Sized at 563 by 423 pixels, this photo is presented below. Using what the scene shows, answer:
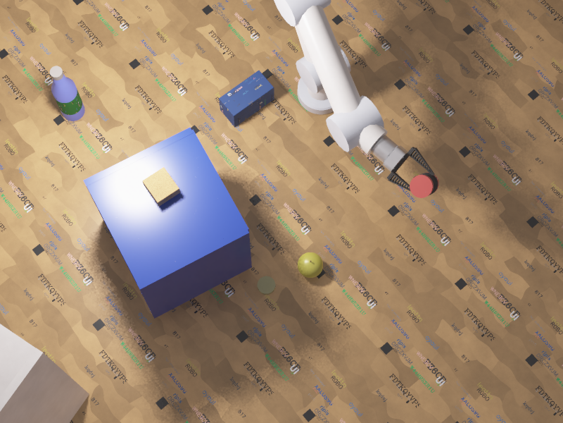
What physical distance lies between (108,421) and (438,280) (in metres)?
0.869

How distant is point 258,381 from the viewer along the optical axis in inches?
99.74

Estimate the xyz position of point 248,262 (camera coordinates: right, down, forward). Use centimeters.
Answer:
(-7.9, 12.4, 256.6)

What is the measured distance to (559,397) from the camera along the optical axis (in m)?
2.526

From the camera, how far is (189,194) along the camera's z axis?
237.0 cm

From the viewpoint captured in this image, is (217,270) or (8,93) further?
(8,93)

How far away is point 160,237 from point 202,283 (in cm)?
22.4

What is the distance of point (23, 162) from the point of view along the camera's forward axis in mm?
2704

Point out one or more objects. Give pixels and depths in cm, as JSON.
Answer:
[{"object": "cap", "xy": [266, 285], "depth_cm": 259.6}, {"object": "bottle", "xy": [424, 185], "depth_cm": 238.4}]

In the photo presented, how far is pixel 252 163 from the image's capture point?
2.707 metres

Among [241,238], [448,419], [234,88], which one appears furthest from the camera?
[234,88]

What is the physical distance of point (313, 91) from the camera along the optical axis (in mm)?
2627

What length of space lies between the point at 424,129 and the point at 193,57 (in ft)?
2.083

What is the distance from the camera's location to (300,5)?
241.6cm

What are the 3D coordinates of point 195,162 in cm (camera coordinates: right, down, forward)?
(-19.4, -11.1, 239.4)

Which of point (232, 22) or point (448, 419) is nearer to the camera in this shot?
point (448, 419)

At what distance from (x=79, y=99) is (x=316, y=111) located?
1.981 ft

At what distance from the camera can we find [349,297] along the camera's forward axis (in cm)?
259.9
